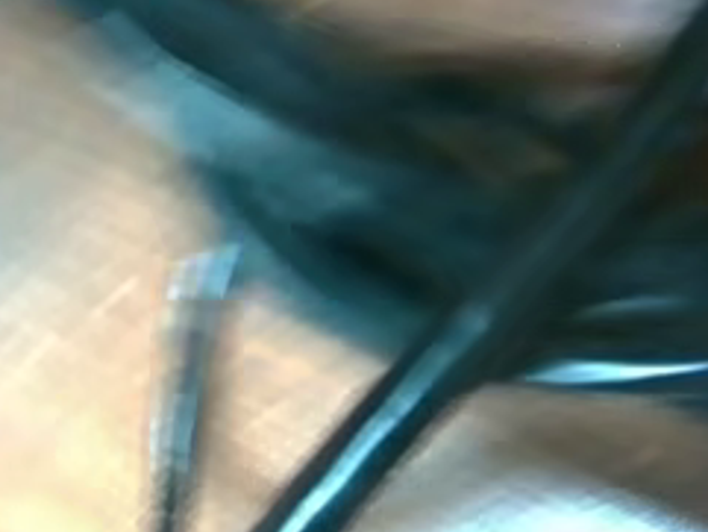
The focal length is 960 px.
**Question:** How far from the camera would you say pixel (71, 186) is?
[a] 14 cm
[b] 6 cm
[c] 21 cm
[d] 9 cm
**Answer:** [a]

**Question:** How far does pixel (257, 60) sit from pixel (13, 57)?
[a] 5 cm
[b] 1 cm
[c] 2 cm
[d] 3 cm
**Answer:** [a]

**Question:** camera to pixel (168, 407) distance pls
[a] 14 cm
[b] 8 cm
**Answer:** [a]

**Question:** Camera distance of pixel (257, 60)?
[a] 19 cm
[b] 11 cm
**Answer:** [b]

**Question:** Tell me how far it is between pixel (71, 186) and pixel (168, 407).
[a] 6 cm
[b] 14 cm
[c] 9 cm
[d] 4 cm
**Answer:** [d]

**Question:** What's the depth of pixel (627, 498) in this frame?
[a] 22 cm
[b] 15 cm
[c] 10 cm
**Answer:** [c]

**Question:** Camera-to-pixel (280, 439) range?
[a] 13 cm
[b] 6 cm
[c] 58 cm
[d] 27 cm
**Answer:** [a]

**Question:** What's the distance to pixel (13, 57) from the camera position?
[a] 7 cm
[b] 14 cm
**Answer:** [b]

